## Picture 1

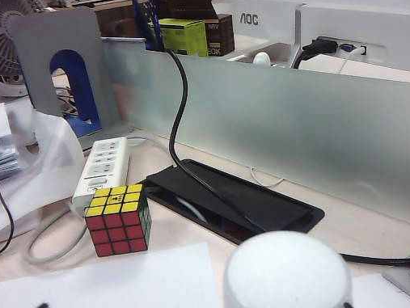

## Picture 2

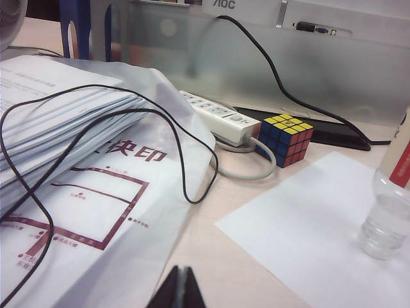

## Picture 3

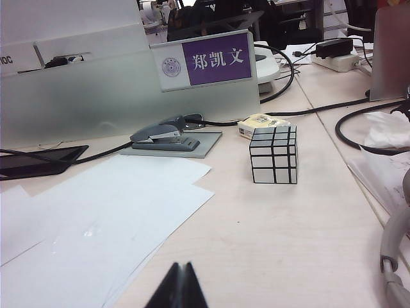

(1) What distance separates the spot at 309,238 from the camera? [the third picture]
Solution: 11.8 inches
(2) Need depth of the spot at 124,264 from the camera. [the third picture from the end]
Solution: 16.4 inches
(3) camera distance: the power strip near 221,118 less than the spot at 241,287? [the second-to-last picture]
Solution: no
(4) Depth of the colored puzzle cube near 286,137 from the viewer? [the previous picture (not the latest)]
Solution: 16.6 inches
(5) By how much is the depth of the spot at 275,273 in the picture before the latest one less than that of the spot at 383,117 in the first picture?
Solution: 4.5 inches
